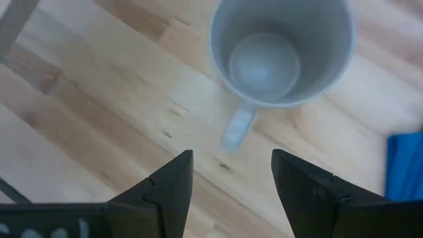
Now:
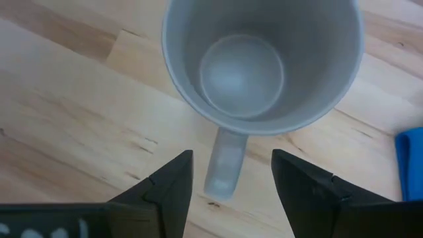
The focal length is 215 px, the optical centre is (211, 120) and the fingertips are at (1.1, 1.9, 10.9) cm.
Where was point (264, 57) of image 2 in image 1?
[284, 53]
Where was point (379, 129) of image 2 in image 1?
[373, 128]
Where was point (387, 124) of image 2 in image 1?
[384, 125]
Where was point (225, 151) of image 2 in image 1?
[237, 115]
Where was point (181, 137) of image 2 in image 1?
[208, 109]
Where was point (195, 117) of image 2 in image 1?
[221, 95]
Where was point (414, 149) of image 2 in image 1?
[401, 151]
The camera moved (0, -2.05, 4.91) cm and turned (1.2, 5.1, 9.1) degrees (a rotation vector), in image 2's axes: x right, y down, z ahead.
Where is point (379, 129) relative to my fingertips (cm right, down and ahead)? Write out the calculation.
In image 1: (373, 128)
Lens distortion: small
Corrected for the turn = (373, 128) rotated by (-1.2, -5.1, -9.1) degrees = (344, 109)
Parallax in x = 344 - 379 = -35 px
Pixels from centre = 344 - 211 = 133 px
Depth = (focal length · move right - pixels from centre · move ahead) / parallax = (215 · 0 - 133 · 4.91) / (-35) = (0 - 653.03) / (-35) = -653.03 / (-35) = 18.7 cm
Right of the camera ≈ 14.9 cm
Down from the camera ≈ 0.9 cm
Offset = (right, down, depth) - fingertips = (14.9, 0.9, 18.7) - (1.1, 1.9, 10.9) = (13.8, -1.0, 7.8) cm
Is that point where the fingertips would close? no
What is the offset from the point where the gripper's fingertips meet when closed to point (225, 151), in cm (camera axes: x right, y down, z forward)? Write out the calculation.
In image 1: (237, 115)
Lens distortion: small
Corrected for the turn = (237, 115) rotated by (-1.2, -5.1, -9.1) degrees = (217, 117)
Parallax in y = 117 - 151 = -34 px
Pixels from centre = 117 - 120 = -3 px
Depth = (focal length · move down - pixels from centre · move ahead) / parallax = (215 · (-2.05) - (-3) · 4.91) / (-34) = (-440.75 - (-14.73)) / (-34) = -426.02 / (-34) = 12.5 cm
Right of the camera = (x - centre x) · depth / focal length = (225 - 211) · 12.5 / 215 = 0.8 cm
Down from the camera = (y - centre y) · depth / focal length = (151 - 120) · 12.5 / 215 = 1.8 cm
Offset = (right, down, depth) - fingertips = (0.8, 1.8, 12.5) - (1.1, 1.9, 10.9) = (-0.3, -0.1, 1.6) cm
Is that point where the fingertips would close? maybe
